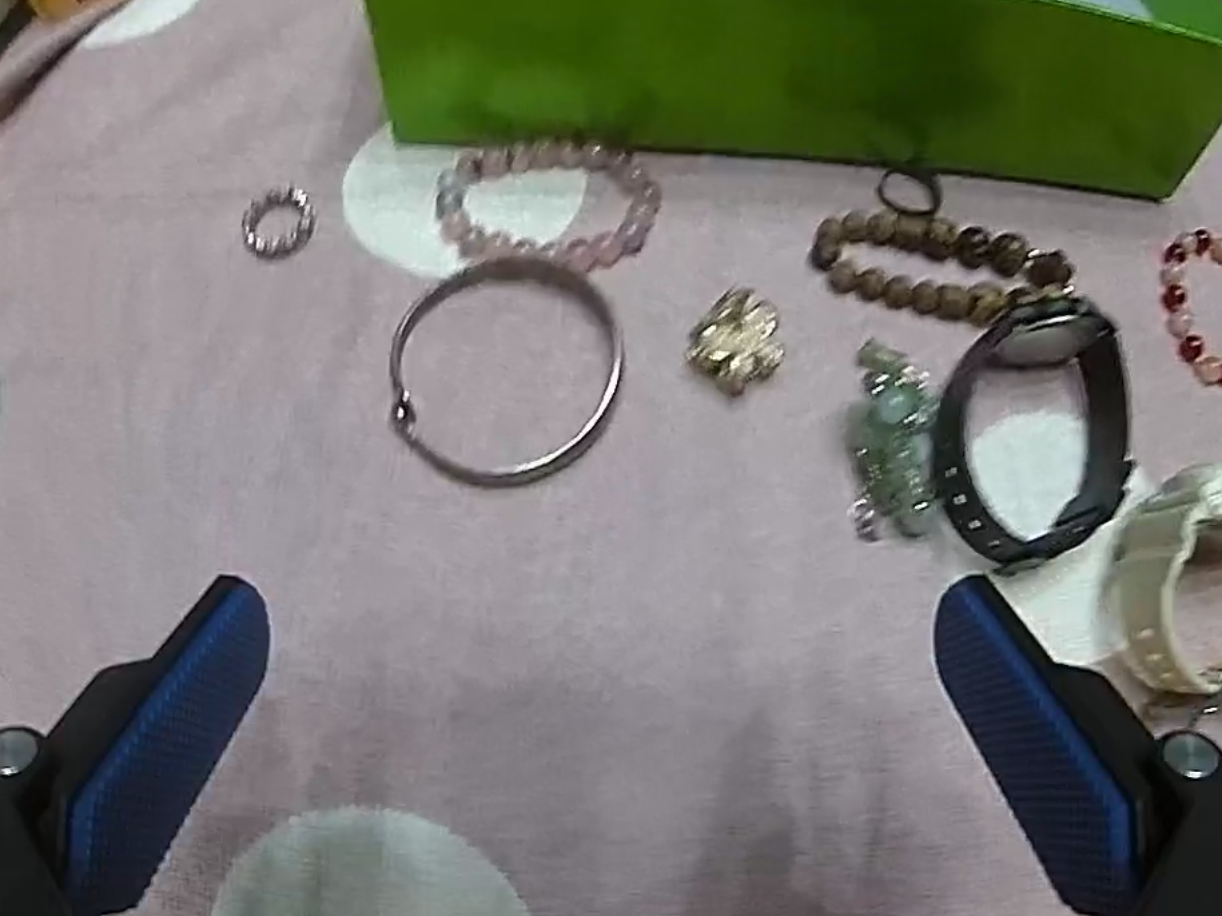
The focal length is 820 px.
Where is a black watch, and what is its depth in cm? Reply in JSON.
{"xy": [1037, 437], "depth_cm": 19.9}
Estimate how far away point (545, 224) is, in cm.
23.0
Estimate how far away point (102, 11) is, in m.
0.278
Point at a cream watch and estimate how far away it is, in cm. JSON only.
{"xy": [1207, 597], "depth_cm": 17.4}
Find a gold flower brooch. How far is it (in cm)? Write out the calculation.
Location: (736, 339)
Edges: (710, 382), (769, 303)
Apparent size = √((769 − 710)² + (382 − 303)²) = 99 px
Physical size ≈ 2.5 cm
Depth = focal length × physical size / apparent size = 820 × 2.5 / 99 = 20.7 cm
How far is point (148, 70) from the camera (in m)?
0.264
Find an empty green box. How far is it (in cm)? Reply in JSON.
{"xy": [800, 63], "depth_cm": 21.1}
